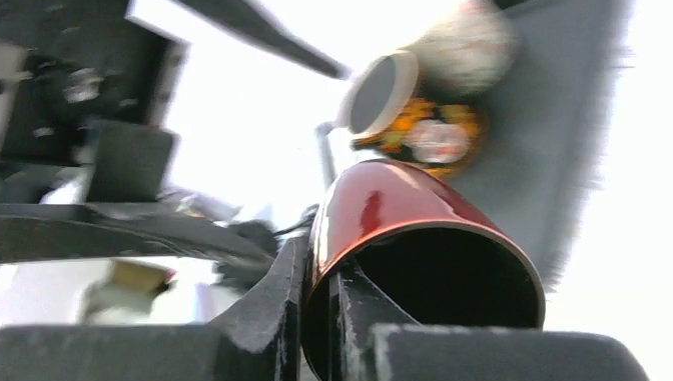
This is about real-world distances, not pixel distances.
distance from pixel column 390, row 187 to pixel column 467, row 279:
1.9in.
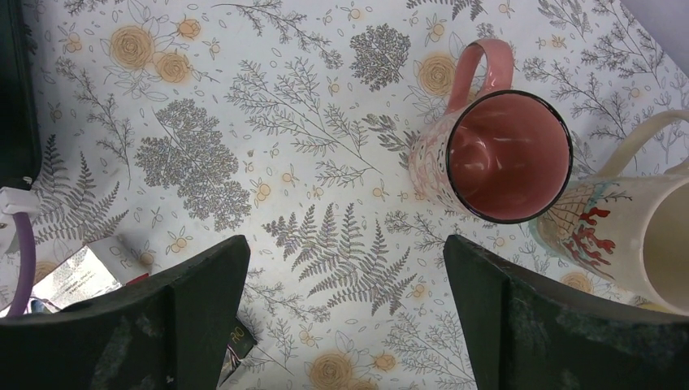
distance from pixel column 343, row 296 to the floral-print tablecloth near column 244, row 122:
7.6in.
